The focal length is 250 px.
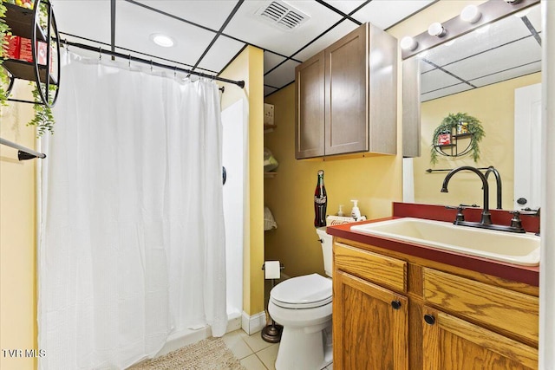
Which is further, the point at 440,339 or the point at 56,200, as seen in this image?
the point at 56,200

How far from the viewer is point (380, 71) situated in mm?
1536

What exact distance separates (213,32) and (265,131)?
120 centimetres

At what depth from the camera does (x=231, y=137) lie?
2.13 metres

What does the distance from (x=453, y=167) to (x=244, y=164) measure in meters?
1.36

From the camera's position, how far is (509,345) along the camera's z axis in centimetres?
74

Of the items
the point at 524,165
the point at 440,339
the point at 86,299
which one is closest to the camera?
the point at 440,339

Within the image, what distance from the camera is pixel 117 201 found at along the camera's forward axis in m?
1.51

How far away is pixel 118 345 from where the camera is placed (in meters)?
1.50

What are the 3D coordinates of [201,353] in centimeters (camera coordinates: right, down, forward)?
(-51, 112, 167)

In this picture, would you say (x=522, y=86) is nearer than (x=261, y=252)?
Yes

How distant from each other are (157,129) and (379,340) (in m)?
1.70

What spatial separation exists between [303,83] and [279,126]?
2.72 feet

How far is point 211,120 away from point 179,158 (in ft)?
1.20

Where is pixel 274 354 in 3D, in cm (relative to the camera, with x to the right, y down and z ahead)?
(-2, 113, 166)

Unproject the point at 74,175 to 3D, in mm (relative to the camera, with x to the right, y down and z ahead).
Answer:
(-1129, -53, 1387)

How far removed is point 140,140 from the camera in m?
1.59

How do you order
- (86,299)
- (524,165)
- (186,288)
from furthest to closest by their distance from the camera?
(186,288)
(86,299)
(524,165)

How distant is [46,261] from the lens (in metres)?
1.29

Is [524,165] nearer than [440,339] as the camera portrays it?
No

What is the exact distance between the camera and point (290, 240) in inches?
105

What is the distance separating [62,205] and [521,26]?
8.19ft

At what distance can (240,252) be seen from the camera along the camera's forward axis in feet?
6.60
